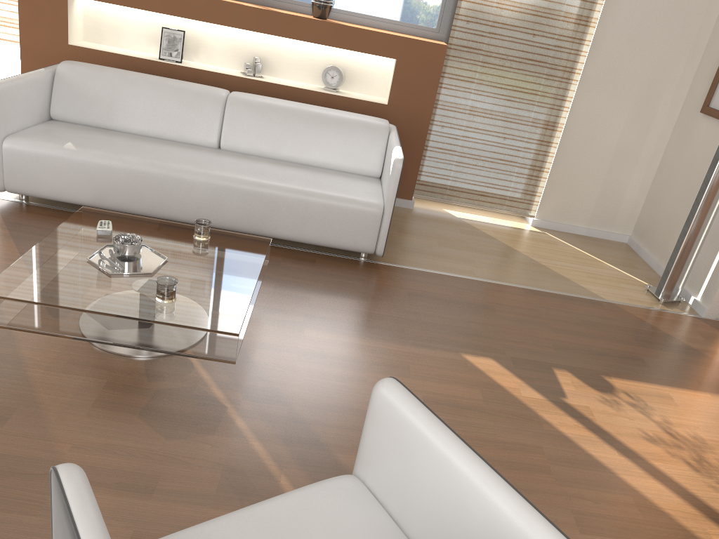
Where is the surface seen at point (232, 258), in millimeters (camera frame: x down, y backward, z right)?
(-48, -2731, -556)

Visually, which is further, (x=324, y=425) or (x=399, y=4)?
(x=399, y=4)

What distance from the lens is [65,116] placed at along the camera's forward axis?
12.7 feet

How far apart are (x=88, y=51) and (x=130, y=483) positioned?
344 cm

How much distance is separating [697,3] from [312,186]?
2989 mm

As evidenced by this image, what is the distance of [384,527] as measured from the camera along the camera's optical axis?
1.43 meters

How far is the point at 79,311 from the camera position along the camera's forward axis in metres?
2.16

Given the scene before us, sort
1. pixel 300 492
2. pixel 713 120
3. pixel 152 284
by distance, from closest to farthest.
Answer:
pixel 300 492
pixel 152 284
pixel 713 120

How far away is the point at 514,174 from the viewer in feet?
15.6

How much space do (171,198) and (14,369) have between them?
146 centimetres

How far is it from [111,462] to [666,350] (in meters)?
2.83

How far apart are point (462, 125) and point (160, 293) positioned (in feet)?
9.81

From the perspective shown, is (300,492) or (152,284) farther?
(152,284)

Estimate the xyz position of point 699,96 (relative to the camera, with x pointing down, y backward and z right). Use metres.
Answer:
(-1.21, -4.35, 2.38)

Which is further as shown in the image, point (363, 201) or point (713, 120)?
point (713, 120)

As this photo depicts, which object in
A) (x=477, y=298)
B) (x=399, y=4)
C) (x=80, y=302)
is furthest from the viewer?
(x=399, y=4)

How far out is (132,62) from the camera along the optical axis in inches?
171

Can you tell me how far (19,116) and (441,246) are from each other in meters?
2.65

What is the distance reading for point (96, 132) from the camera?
3.78 m

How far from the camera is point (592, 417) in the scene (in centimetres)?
267

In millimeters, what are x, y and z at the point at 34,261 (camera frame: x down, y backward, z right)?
(-31, -2390, -1249)

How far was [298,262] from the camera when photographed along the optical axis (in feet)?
11.6

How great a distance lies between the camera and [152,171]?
3434 millimetres
